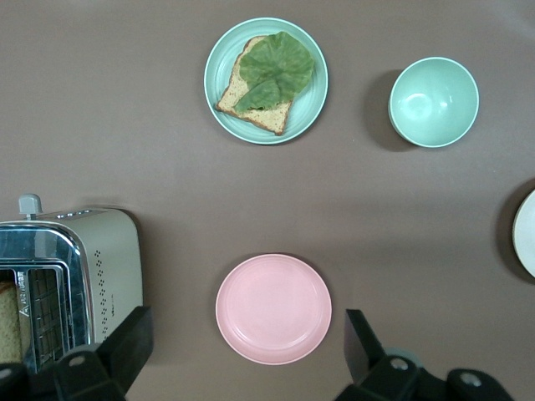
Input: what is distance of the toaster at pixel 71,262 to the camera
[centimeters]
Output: 39.0 cm
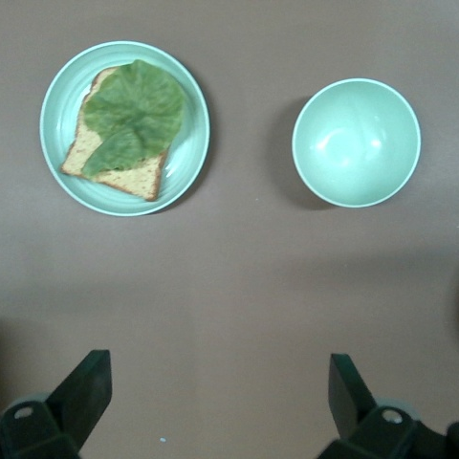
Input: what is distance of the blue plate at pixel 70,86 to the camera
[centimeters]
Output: 43.5 cm
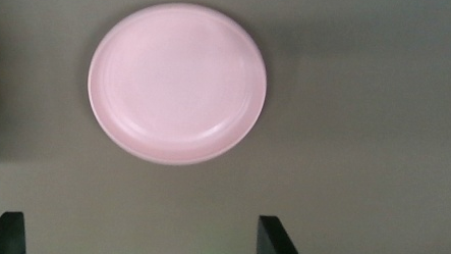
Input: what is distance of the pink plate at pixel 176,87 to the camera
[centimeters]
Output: 46.1 cm
